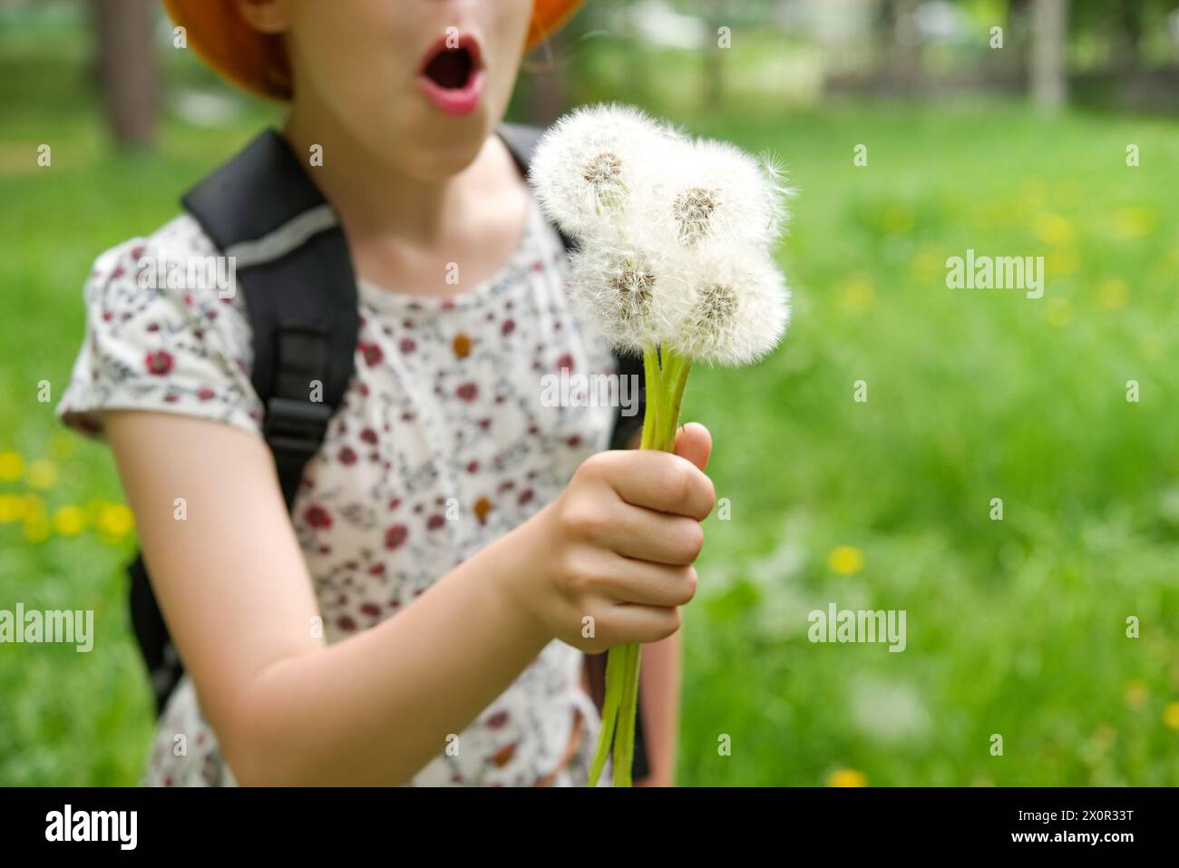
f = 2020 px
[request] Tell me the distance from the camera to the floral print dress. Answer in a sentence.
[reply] Relative to the camera, the floral print dress sits at a depth of 0.870 meters.
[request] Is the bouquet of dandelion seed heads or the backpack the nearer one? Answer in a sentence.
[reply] In the comparison between the bouquet of dandelion seed heads and the backpack, the closer to the camera is the bouquet of dandelion seed heads.
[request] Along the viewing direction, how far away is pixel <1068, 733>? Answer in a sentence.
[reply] Pixel <1068, 733> has a depth from the camera of 1.197 meters.
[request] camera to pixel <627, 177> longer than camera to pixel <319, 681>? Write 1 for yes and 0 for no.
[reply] 0
